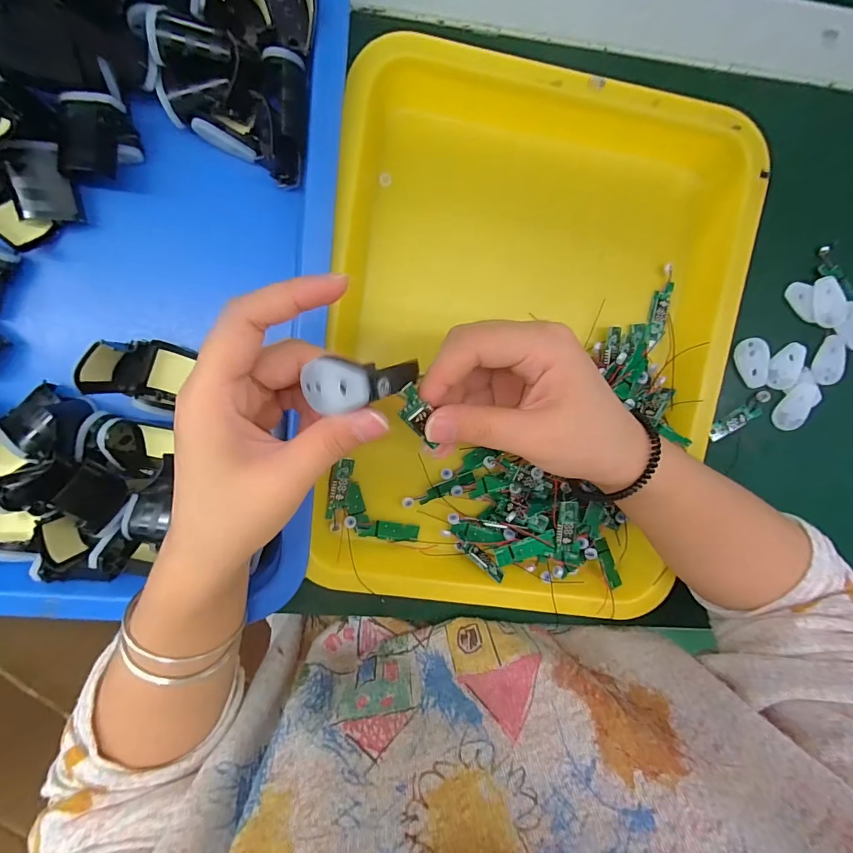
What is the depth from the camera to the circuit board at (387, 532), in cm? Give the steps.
Opposite edges: (355, 527), (418, 535)
True size across the line of sight ≈ 4.4 cm
Size in pixels = √((418 − 355)² + (535 − 527)²) = 64 px
Focal length ≈ 420 px
Distance from the camera = focal length × true size ÷ size in pixels = 420 × 4.4 ÷ 64 = 28.9 cm
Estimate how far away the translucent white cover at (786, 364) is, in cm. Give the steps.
Opposite edges: (786, 344), (786, 390)
True size across the line of sight ≈ 3.3 cm
Size in pixels = 390 − 344 = 46 px
Distance from the camera = focal length × true size ÷ size in pixels = 420 × 3.3 ÷ 46 = 30.1 cm
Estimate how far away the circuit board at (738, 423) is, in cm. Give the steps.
Opposite edges: (710, 441), (761, 407)
True size across the line of sight ≈ 4.6 cm
Size in pixels = √((761 − 710)² + (441 − 407)²) = 61 px
Distance from the camera = focal length × true size ÷ size in pixels = 420 × 4.6 ÷ 61 = 31.7 cm
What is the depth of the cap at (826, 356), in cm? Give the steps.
Opposite edges: (842, 338), (818, 385)
True size across the line of sight ≈ 3.8 cm
Size in pixels = √((842 − 818)² + (385 − 338)²) = 53 px
Distance from the camera = focal length × true size ÷ size in pixels = 420 × 3.8 ÷ 53 = 30.1 cm
